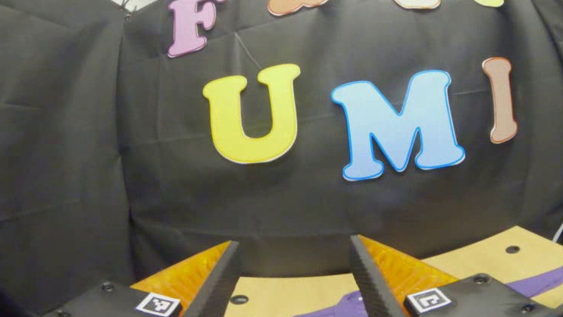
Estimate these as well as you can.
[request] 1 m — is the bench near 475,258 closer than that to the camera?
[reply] yes
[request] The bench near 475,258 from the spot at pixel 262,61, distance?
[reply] 1134 mm
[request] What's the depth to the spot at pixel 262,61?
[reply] 799 mm
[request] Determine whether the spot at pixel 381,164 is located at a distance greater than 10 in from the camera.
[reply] yes
